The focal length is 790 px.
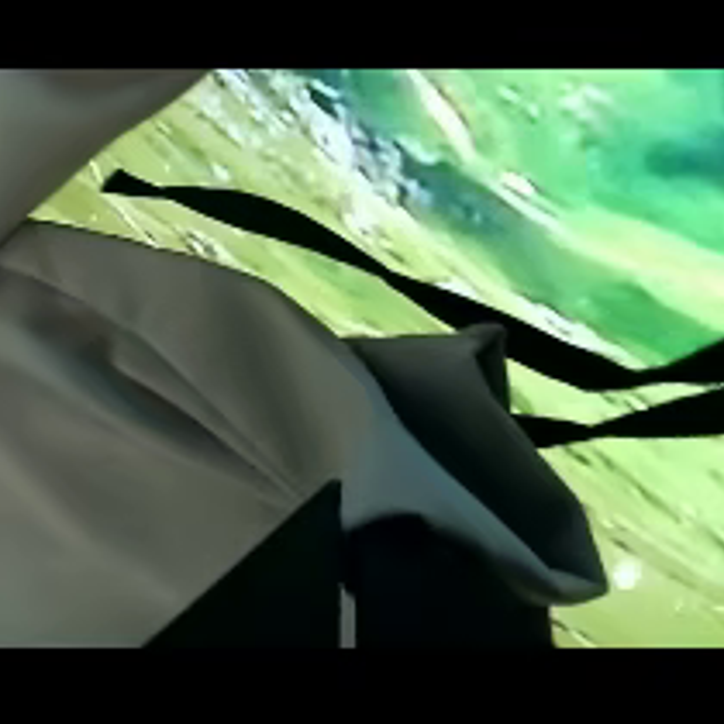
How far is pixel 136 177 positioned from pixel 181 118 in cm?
2.7

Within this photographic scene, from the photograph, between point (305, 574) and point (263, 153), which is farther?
point (263, 153)

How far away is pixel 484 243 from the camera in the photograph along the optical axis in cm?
19.8

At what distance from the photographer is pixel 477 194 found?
0.643ft

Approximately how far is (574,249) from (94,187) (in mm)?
154

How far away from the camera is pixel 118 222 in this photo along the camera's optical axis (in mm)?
256

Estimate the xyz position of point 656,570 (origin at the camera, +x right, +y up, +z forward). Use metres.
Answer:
(0.072, -0.051, 0.197)

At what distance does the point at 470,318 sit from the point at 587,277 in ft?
0.101

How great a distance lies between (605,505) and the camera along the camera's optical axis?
19.9 centimetres

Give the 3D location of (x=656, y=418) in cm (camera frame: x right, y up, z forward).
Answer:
(6.8, -1.3, 18.8)

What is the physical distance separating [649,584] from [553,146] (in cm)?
10.8

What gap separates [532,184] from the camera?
0.189 meters

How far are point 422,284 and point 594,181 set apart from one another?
0.049m

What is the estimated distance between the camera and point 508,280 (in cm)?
19.8

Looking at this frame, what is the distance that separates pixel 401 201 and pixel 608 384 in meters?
0.069

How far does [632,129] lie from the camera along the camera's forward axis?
6.92 inches

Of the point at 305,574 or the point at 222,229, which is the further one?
the point at 222,229

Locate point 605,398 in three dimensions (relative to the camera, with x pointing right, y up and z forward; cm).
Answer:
(5.8, -0.9, 19.3)

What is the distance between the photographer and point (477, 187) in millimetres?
195

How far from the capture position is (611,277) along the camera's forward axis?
0.609 feet

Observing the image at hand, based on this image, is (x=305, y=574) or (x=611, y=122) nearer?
(x=305, y=574)
